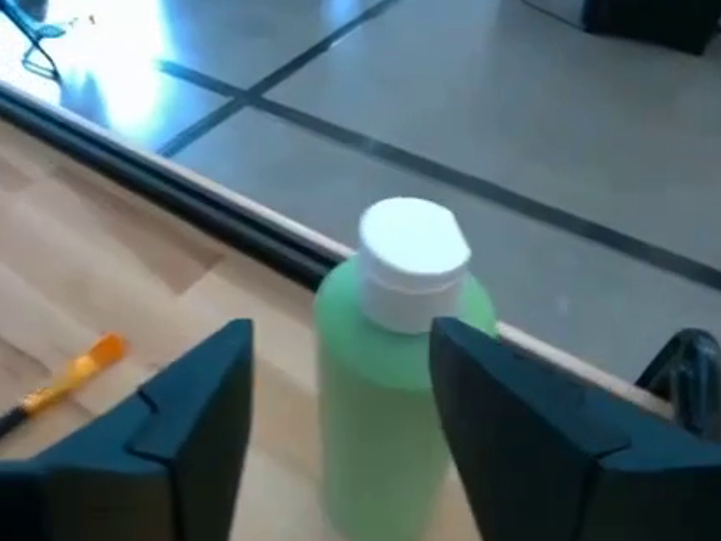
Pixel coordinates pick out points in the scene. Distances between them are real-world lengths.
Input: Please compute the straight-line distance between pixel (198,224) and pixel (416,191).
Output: 1.358m
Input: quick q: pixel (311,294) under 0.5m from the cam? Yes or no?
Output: Yes
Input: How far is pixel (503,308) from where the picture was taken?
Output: 1.396m
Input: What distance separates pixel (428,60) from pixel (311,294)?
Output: 2.061m
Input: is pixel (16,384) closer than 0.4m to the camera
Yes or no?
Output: Yes
